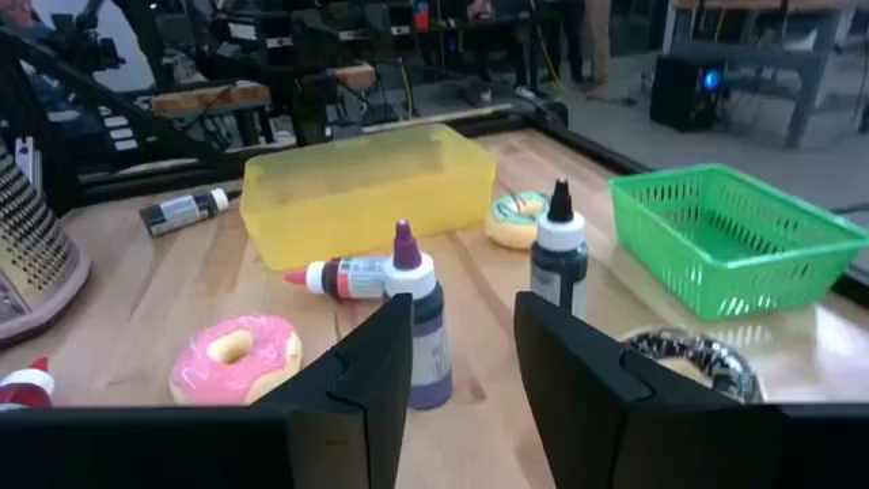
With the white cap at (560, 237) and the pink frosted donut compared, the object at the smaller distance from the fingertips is the white cap.
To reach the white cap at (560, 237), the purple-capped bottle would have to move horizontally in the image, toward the right.
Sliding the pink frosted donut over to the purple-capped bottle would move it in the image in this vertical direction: up.
